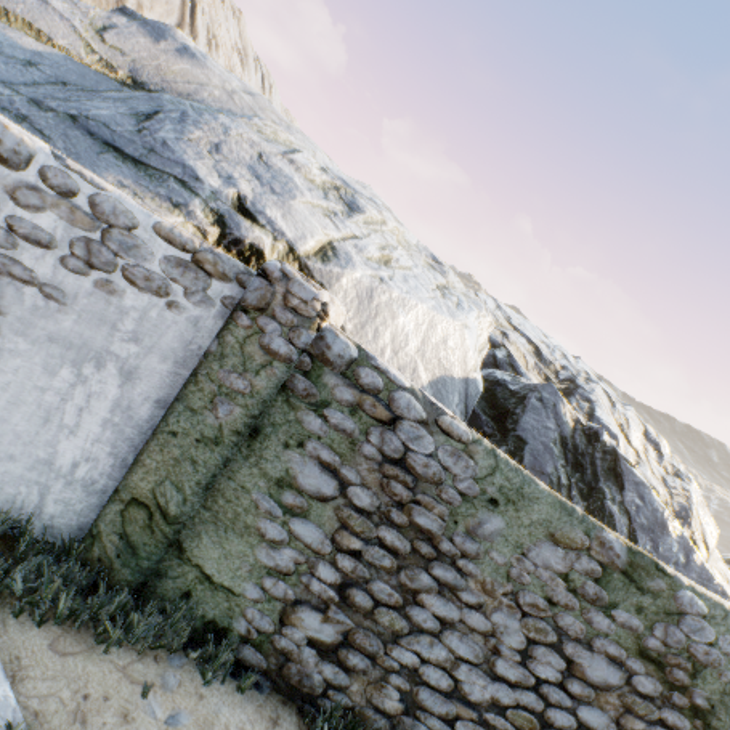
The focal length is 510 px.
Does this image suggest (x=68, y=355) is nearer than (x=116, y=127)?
Yes

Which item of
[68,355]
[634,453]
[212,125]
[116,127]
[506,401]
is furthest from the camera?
[634,453]

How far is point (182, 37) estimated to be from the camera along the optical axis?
10.7 metres

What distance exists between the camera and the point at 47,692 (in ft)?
11.5

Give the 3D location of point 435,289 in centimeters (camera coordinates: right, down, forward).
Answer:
(118, -121, 836)

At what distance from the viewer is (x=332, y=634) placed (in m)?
4.56

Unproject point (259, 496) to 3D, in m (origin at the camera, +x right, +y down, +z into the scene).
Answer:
(-0.90, 1.15, 4.49)

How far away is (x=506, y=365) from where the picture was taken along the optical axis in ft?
38.5

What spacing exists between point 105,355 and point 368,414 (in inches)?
86.9

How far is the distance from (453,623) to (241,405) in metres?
2.73

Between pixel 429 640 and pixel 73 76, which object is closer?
pixel 429 640

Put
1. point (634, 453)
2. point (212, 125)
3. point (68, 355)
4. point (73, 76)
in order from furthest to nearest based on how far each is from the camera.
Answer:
point (634, 453), point (73, 76), point (212, 125), point (68, 355)

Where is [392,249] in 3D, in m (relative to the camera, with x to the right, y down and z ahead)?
(0.45, -1.76, 7.97)

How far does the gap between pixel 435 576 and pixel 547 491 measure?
127 centimetres

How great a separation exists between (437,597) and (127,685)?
8.30 ft

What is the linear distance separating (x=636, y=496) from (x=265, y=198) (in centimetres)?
650

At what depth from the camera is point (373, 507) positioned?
14.7ft

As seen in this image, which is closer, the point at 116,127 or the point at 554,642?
the point at 554,642

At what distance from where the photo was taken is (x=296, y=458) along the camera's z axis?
175 inches

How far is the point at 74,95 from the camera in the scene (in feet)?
21.1

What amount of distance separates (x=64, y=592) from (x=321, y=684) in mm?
2303

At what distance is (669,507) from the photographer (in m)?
11.9

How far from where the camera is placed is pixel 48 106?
19.0 feet
